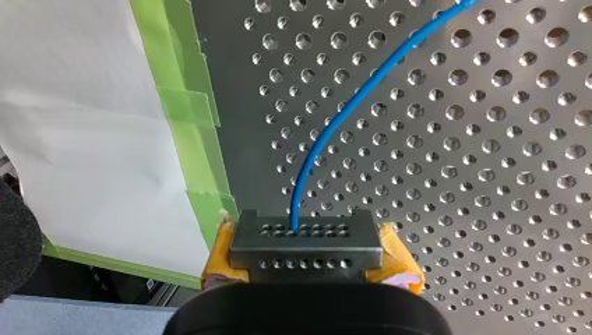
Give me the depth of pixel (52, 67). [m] 0.322
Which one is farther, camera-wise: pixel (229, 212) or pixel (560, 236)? pixel (229, 212)
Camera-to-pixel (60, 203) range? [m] 0.445
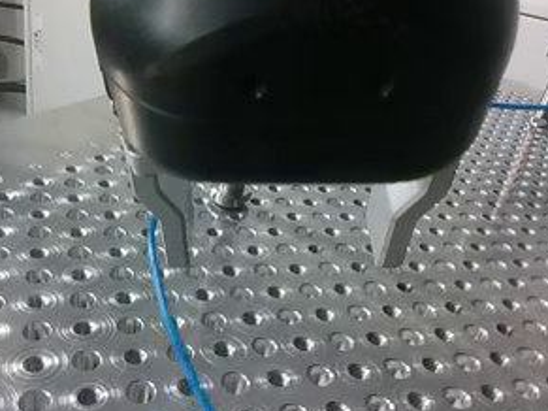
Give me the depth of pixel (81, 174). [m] 0.267
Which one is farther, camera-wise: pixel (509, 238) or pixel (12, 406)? pixel (509, 238)
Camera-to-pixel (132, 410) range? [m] 0.154
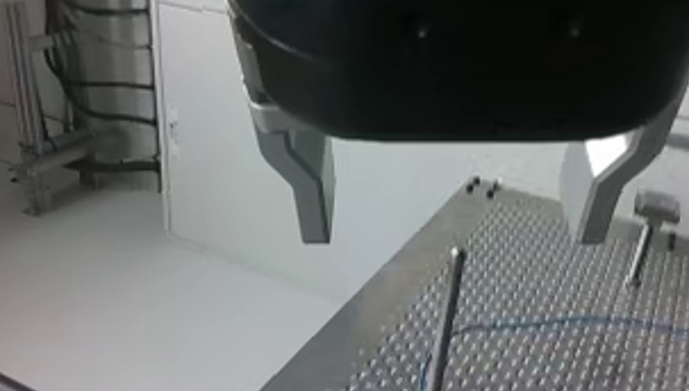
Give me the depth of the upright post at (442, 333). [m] 0.522
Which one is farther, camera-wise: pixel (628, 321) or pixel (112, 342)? pixel (112, 342)
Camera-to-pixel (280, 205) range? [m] 1.809
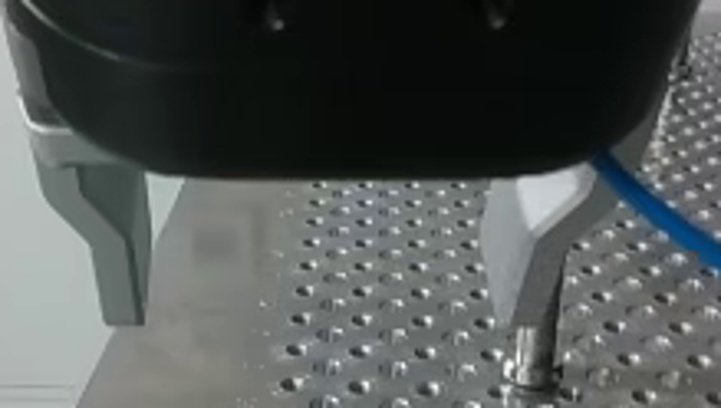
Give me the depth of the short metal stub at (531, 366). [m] 0.295
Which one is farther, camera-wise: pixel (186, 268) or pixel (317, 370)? pixel (186, 268)
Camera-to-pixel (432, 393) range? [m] 0.296
